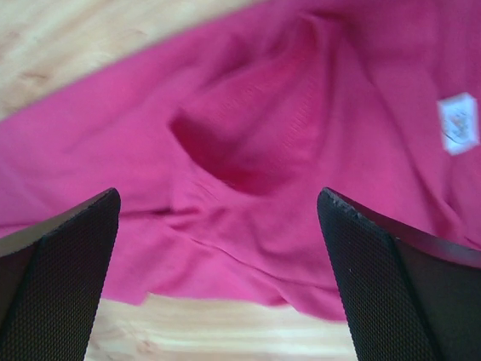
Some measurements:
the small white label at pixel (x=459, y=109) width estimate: 0.7in
